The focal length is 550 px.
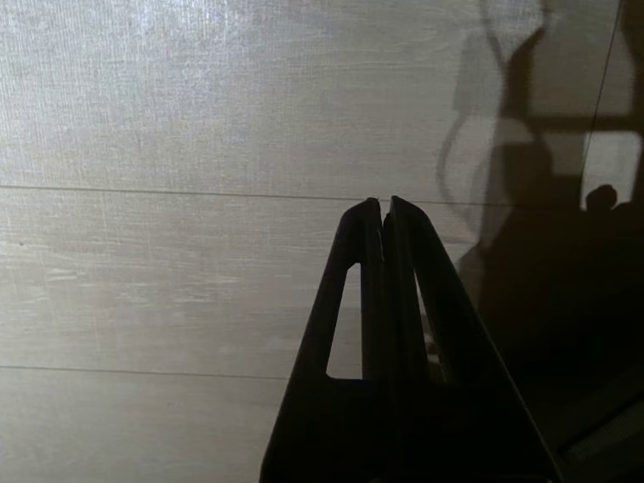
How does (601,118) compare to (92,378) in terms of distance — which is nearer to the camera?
(601,118)

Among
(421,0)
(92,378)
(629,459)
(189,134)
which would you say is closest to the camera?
(629,459)

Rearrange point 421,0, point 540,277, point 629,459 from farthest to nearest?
1. point 540,277
2. point 421,0
3. point 629,459

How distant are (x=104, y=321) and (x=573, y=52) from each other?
480mm

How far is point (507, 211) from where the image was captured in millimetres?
478

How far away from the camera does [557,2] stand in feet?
1.339

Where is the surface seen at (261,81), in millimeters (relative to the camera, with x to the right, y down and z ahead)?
(-48, -128, 441)

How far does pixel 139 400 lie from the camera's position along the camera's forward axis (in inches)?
22.97

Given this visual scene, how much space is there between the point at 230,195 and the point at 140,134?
0.089 metres

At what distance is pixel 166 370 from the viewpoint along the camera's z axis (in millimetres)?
565

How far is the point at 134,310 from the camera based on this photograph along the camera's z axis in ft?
1.758

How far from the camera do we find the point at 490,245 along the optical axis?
0.493 m

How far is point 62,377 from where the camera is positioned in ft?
1.889

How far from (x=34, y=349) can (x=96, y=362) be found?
0.208ft

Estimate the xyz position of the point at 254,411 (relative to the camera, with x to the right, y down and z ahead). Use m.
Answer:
(-0.071, 0.177, 0.583)

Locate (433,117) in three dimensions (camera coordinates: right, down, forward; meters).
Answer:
(0.090, -0.101, 0.448)

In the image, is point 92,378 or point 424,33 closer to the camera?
point 424,33

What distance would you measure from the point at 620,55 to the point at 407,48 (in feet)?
0.540

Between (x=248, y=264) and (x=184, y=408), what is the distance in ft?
0.625

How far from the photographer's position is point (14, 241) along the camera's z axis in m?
0.511

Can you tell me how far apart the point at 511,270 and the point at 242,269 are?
245mm

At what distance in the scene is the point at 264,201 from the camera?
483 millimetres

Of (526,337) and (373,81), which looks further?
(526,337)
